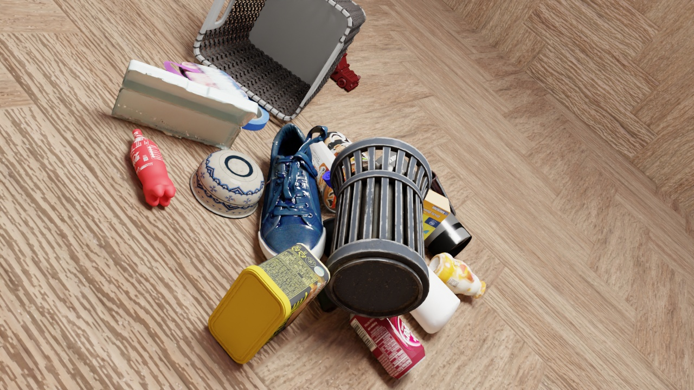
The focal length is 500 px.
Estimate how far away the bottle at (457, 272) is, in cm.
92.3
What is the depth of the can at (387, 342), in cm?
72.8
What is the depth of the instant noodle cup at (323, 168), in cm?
93.1
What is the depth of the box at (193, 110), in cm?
79.0
